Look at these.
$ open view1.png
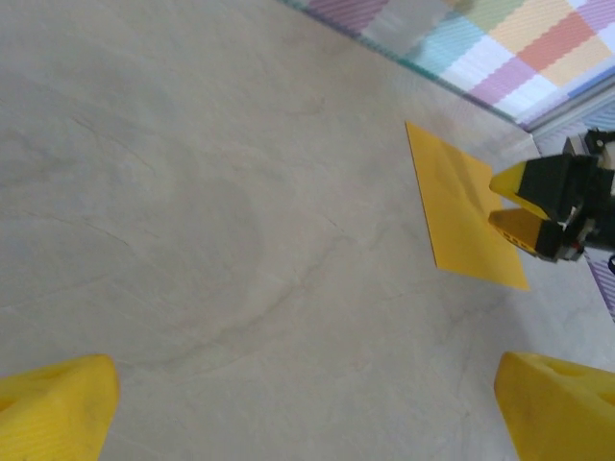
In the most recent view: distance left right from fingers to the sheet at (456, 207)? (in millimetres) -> 186 mm to the right.
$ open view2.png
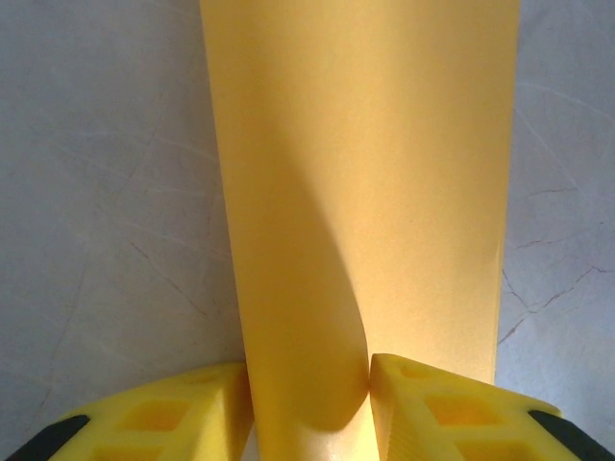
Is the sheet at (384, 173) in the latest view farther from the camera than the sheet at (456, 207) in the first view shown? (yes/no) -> No.
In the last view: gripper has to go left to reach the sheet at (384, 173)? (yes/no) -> No.
